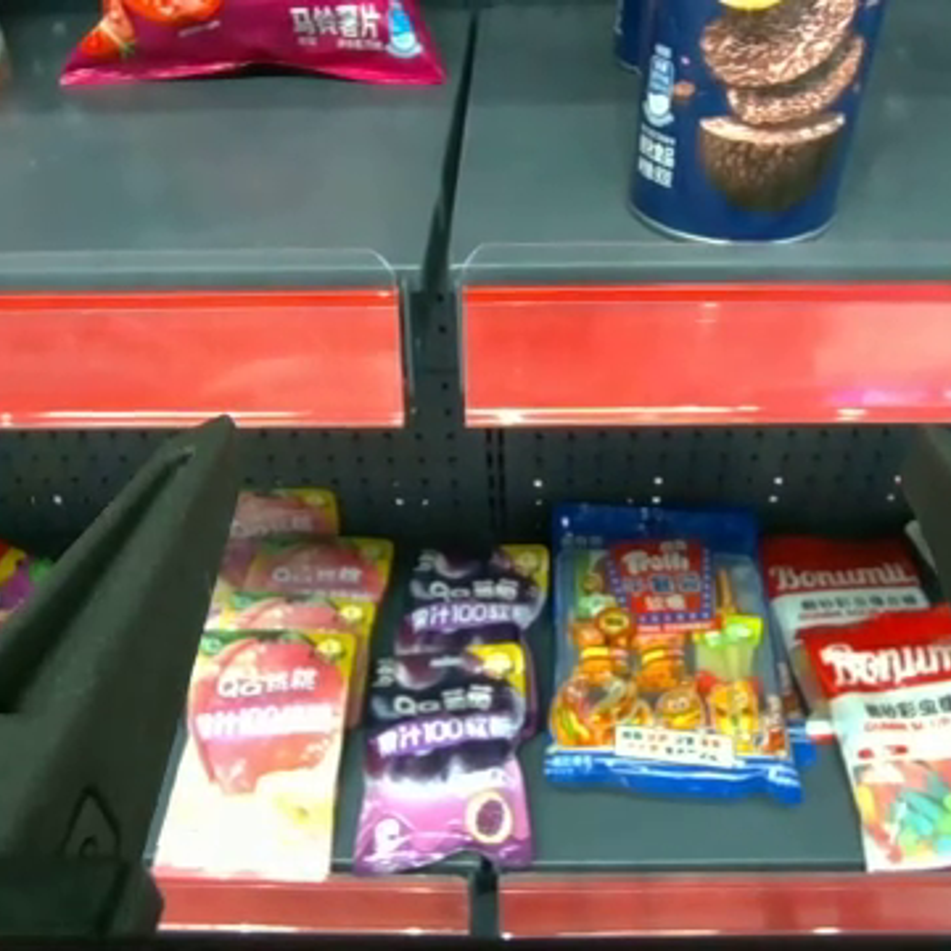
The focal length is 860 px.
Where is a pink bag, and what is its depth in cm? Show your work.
Pixel: (360, 40)
Opposite edges: (83, 42), (431, 42)
Span in pixels = 431 - 83 = 348 px
Actual span ≈ 15.2 cm
Depth = focal length · actual span / span in pixels = 860 · 15.2 / 348 = 37.6 cm
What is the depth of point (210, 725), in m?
0.567
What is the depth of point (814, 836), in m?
0.537
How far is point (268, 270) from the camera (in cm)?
24.1
